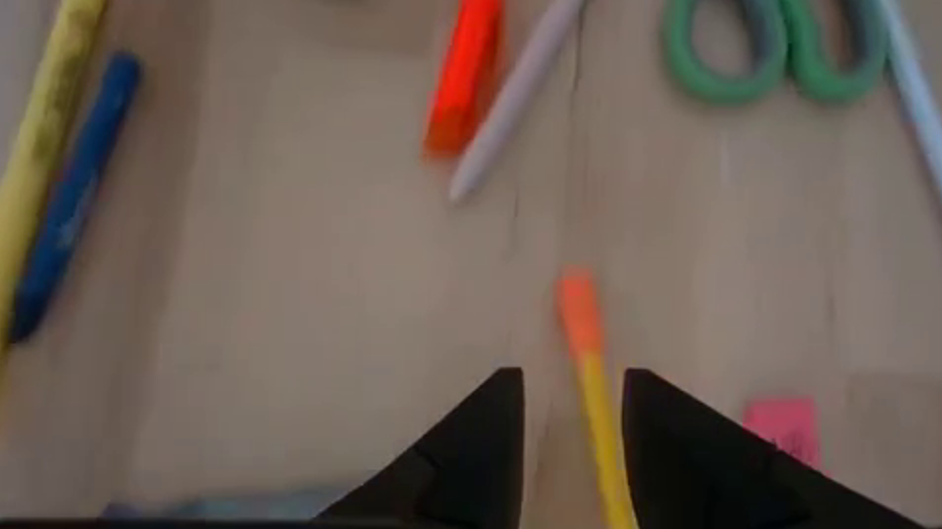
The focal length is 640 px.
Taking x to grow rightward, would the offset dx = x_object - x_centre for the blue crayon be negative or positive? -> negative
If this photo were printed and then turned round through a full circle, which side would the blue crayon be on, right or left? -> left
